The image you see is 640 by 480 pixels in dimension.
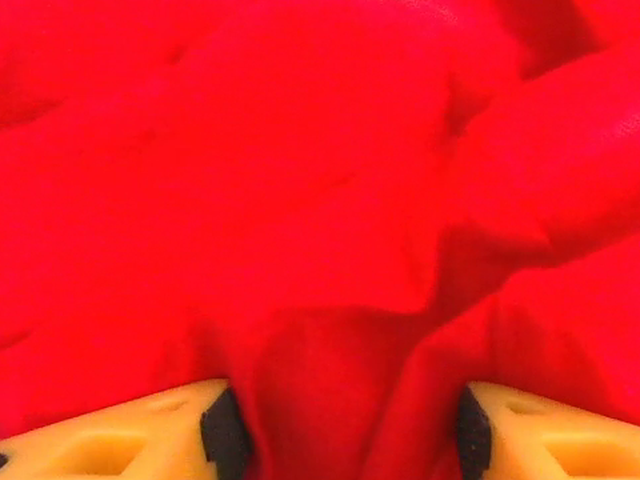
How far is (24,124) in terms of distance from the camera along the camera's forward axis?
8.8cm

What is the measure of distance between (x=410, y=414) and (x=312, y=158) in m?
0.04

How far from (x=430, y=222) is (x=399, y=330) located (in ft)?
0.06

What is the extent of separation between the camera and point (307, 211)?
89 mm

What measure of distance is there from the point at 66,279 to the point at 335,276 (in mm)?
44

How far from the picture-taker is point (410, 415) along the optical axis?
84 millimetres

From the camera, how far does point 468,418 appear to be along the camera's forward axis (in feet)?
0.28

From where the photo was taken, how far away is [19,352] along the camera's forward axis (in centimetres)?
8.5

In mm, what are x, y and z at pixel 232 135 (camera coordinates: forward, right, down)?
(89, -15, -18)

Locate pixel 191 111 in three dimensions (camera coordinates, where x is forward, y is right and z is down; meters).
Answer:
(0.087, -0.021, -0.021)

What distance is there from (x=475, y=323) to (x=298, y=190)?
3.7 cm

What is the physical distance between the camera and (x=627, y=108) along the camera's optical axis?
0.08 meters

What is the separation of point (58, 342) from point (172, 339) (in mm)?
18

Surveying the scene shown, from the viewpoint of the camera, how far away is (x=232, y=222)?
0.292 ft

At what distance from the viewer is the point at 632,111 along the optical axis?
0.08 m

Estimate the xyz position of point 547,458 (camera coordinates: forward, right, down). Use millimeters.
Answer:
(66, 29, 27)

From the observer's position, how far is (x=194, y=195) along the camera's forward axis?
8.9 cm

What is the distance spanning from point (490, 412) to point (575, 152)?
0.04 meters
